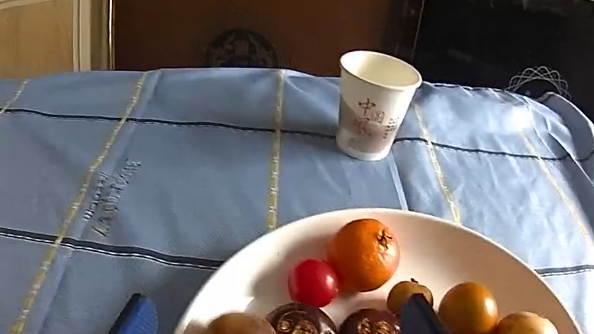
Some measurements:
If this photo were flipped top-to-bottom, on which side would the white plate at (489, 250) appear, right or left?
right
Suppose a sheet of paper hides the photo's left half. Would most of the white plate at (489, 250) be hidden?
no
